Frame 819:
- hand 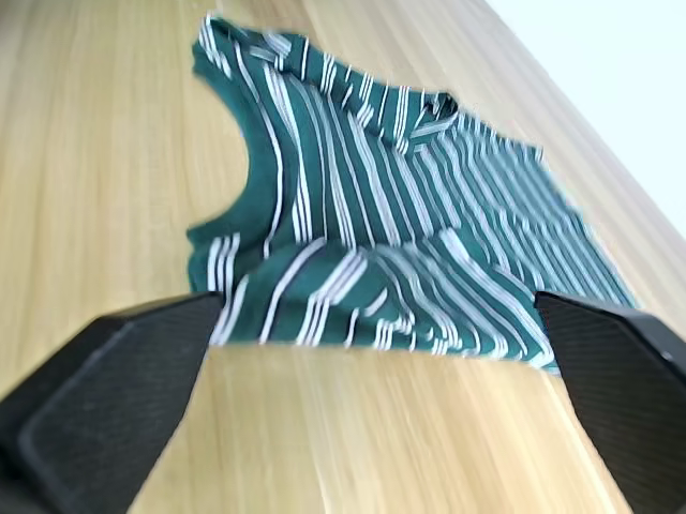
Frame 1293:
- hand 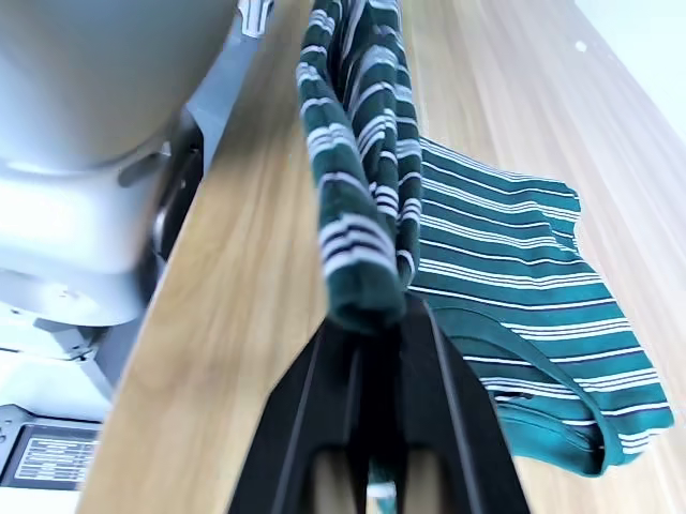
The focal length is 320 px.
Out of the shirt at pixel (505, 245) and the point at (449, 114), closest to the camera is the shirt at pixel (505, 245).
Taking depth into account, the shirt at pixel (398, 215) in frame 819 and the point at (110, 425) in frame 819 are 8.5 inches apart.
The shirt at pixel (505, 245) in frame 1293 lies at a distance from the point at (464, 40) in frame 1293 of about 13.0 inches.
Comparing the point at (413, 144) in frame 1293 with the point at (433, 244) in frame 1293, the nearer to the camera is the point at (413, 144) in frame 1293.
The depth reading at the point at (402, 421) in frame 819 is 6.7 inches.
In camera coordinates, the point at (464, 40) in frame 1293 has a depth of 16.7 inches.
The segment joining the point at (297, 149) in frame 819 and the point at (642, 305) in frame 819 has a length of 16.2 inches.
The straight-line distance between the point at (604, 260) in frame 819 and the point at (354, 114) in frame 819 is 12.7 inches.
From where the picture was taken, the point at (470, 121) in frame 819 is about 15.0 inches away.
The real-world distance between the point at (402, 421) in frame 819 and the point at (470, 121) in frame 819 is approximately 13.8 inches.
